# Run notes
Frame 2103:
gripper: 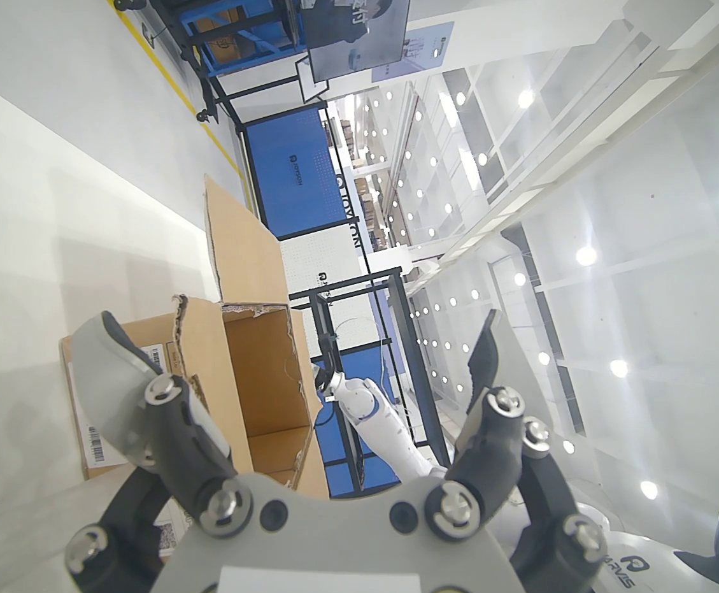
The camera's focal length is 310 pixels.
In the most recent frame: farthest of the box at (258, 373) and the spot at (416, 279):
the spot at (416, 279)
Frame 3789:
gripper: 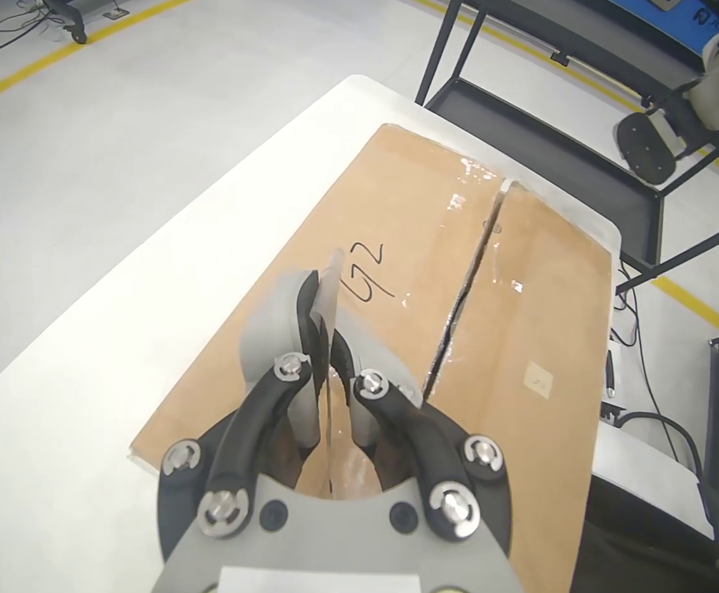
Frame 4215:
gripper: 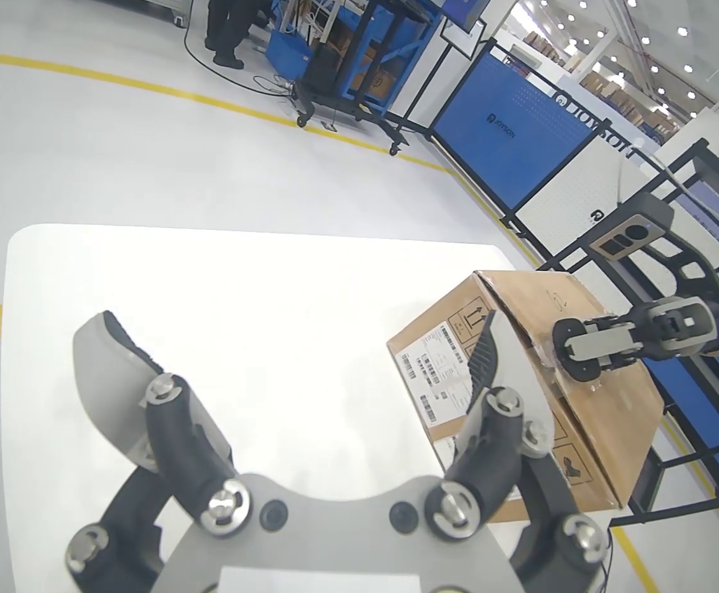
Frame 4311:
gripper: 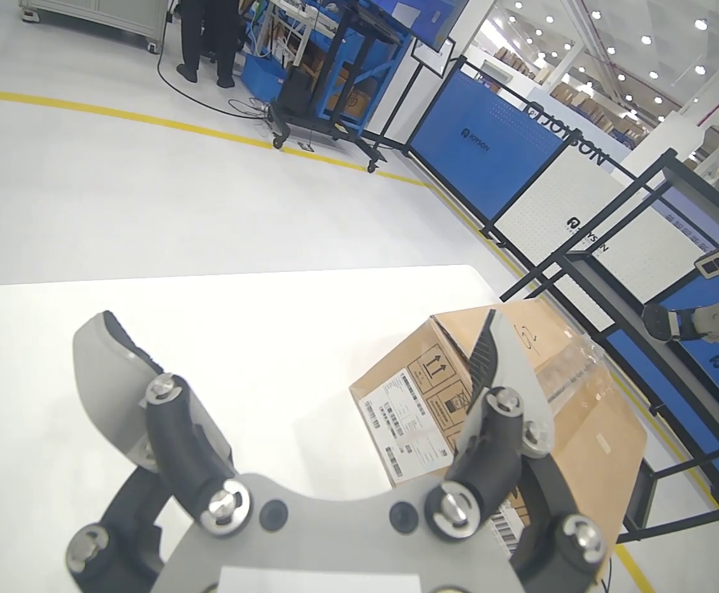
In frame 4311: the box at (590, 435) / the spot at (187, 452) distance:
0.38 m
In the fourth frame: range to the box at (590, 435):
0.30 m
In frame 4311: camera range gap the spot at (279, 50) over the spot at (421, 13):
0.55 m
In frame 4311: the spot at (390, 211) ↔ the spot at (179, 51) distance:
2.45 m
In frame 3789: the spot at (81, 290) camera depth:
0.91 m
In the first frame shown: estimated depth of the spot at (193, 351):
0.16 m
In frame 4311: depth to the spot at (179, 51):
2.59 m
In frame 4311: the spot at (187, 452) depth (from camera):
0.06 m
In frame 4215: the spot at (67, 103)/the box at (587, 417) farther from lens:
the spot at (67, 103)
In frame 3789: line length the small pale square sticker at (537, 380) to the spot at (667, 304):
1.72 m
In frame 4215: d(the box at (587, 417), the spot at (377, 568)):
0.30 m
